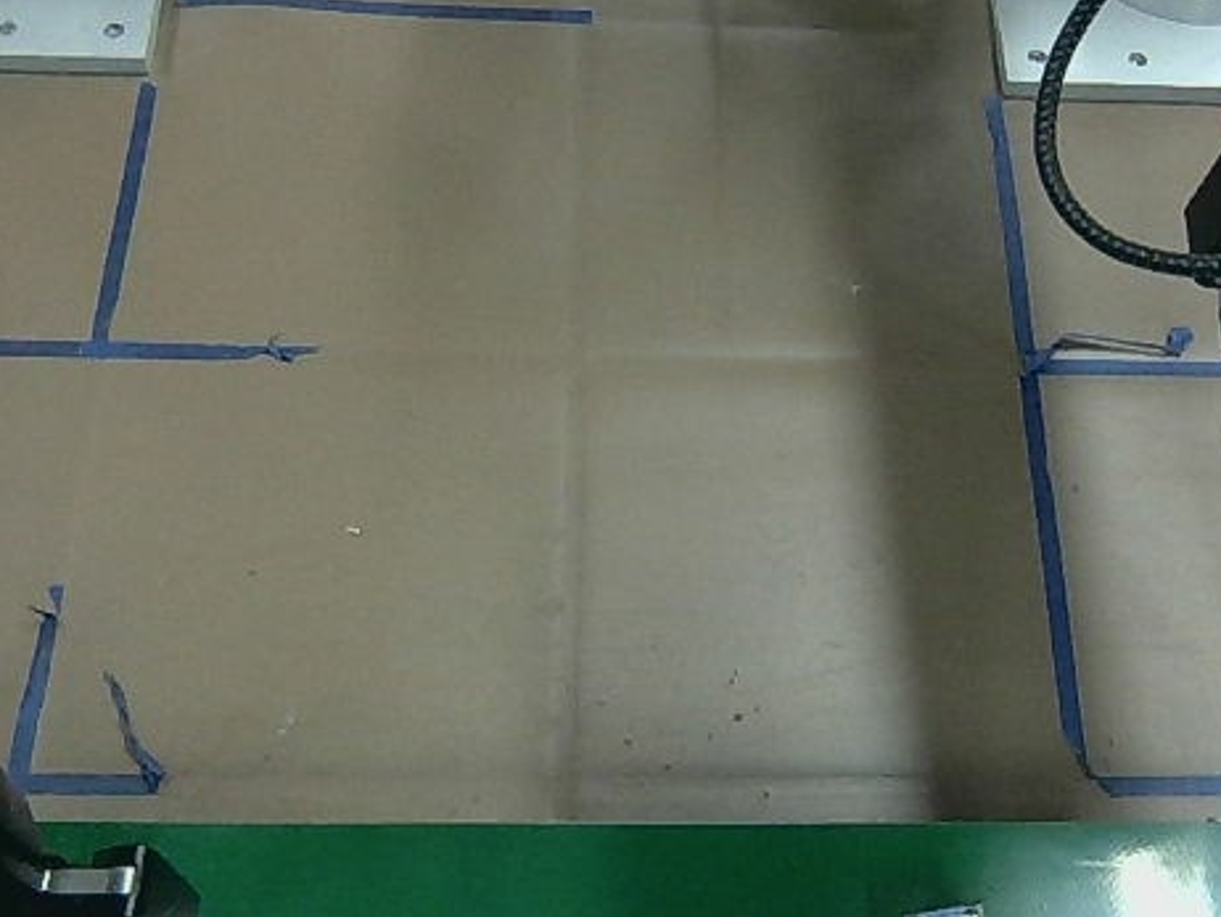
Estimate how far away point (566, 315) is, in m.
0.987
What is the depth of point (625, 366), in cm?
97.2
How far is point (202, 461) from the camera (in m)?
0.933
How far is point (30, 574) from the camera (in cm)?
89.8
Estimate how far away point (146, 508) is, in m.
0.912
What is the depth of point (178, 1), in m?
1.087
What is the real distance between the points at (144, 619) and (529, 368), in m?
0.234
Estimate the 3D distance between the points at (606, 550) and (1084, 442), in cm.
25.8
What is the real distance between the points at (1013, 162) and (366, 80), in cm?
37.4
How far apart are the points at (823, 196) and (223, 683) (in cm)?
42.4
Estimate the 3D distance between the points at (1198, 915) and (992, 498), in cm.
25.4
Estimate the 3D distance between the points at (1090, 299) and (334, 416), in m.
0.408
